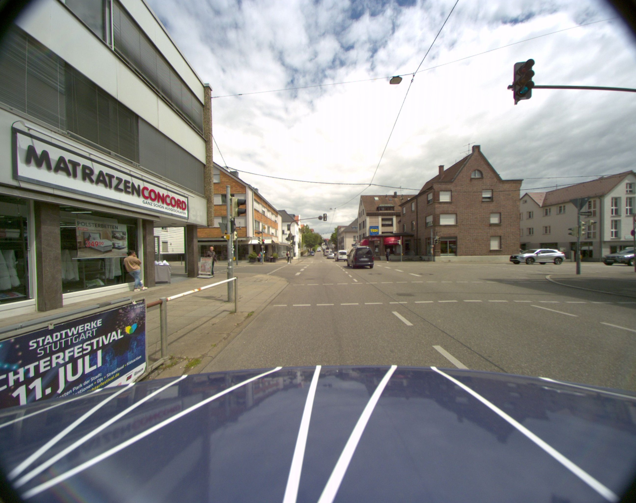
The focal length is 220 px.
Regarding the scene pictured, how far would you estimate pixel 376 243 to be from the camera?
36.6 metres

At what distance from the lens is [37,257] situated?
5.39 metres

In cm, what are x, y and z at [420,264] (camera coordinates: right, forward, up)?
(1151, 2528, -114)

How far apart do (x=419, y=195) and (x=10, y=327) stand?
1434 inches

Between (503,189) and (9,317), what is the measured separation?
38.8 meters

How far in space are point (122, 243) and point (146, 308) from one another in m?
3.33

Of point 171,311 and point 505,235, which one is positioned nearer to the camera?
point 171,311

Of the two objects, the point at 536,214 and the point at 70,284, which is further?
the point at 536,214

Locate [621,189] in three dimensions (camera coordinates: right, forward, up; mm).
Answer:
(35499, 26251, 7582)

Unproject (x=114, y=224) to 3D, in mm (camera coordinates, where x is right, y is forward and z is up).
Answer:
(-7977, 8696, 1155)

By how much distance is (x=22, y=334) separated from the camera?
14.6 ft

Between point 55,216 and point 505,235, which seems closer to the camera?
point 55,216

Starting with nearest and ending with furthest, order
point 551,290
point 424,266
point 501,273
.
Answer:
1. point 551,290
2. point 501,273
3. point 424,266

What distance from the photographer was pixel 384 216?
166ft

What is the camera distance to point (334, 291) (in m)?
9.46

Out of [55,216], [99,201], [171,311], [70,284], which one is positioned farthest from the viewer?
[70,284]

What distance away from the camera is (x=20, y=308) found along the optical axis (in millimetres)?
5862

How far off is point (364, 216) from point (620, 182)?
37.0 m

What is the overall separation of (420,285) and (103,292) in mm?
12008

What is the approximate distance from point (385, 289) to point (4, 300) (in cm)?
1163

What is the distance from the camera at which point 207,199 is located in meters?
12.7

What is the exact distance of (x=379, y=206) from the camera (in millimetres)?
50950

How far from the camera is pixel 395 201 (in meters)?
54.3
